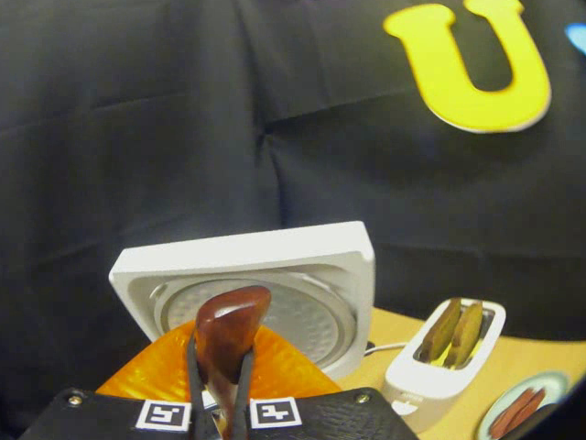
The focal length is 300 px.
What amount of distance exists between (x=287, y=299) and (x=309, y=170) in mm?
585

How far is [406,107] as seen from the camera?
506 mm

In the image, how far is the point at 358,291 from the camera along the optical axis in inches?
8.29

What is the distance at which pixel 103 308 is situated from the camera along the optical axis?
2.371 ft

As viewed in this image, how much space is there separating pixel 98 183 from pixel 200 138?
1.103 ft

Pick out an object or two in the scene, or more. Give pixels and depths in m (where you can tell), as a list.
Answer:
- plate (554, 389)
- toaster (439, 374)
- cooker lid (324, 248): 0.199 m

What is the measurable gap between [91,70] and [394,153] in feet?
2.72

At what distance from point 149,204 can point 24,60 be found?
647 mm

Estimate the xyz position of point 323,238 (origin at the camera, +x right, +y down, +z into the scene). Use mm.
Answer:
(22, 15, 210)

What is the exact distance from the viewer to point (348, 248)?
194mm

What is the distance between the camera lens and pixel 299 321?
243 mm

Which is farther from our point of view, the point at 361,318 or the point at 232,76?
the point at 232,76

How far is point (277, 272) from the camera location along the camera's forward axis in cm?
21.1

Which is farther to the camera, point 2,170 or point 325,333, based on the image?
point 2,170

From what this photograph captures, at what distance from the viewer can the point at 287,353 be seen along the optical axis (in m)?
0.11

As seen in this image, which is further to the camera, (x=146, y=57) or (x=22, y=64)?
(x=146, y=57)

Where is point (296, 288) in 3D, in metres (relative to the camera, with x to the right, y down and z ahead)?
(0.004, 0.058, 0.217)

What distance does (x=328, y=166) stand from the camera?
71.7cm
